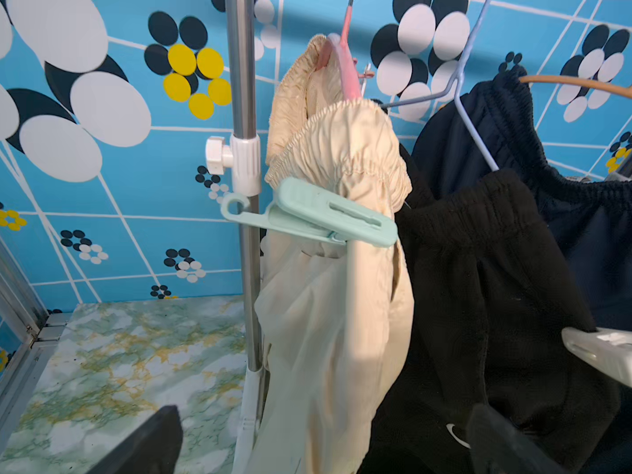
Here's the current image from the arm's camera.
Q: Suppose a pointer is wrongly resting on the mint-green clothespin at pixel (309,213) instead of the waistband at pixel (490,209). To fix it, should it slide left or right in the picture?
A: right
Q: Consider two claims. First: the waistband at pixel (490,209) is farther from the lens than the mint-green clothespin at pixel (309,213). Second: the mint-green clothespin at pixel (309,213) is farther from the lens than the waistband at pixel (490,209). Which one is wrong, the second claim or the first claim?
A: the second claim
Q: Going sideways from the left border of the picture to the waistband at pixel (490,209), would the path cross the mint-green clothespin at pixel (309,213)'s horizontal position?
A: yes
Q: To make the mint-green clothespin at pixel (309,213) as far from the camera as the waistband at pixel (490,209), which way would the mint-green clothespin at pixel (309,213) need to move, away from the camera or toward the camera?
A: away from the camera
